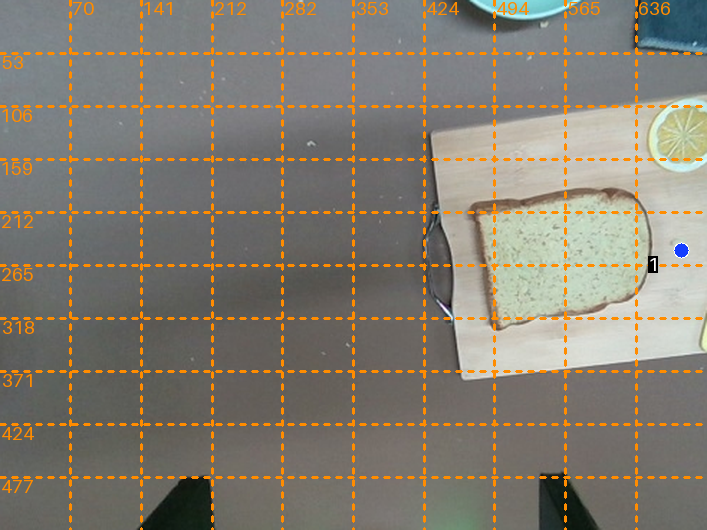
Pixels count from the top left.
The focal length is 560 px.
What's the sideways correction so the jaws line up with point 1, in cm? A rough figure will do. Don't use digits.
Right: twenty-five centimetres
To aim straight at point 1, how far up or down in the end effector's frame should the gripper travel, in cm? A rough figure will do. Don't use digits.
Up: five centimetres
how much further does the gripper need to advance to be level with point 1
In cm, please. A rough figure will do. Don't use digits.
Thirty-three centimetres
